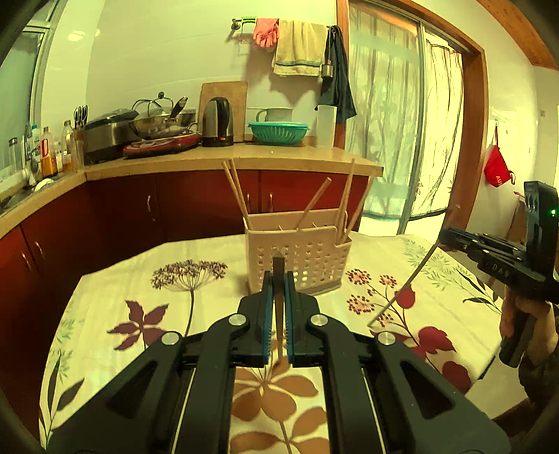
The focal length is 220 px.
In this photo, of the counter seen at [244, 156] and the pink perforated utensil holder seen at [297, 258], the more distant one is the counter.
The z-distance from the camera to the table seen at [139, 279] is 38.3 cm.
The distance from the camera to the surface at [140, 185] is 63.7 cm.
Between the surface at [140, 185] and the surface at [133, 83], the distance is 87.2 cm.
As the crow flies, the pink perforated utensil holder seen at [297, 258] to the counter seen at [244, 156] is 41.8 cm.
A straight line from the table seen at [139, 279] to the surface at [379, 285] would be 51.5 cm long.
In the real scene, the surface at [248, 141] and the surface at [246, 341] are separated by 115.0 cm, point to point.
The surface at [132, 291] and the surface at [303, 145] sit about 97.2 cm from each other.
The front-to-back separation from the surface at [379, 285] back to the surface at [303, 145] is 62.6 cm.
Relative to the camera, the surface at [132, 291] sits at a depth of 34.7 cm.
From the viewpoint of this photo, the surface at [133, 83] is 87.3 cm away.
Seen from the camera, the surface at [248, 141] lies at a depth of 109.5 cm.
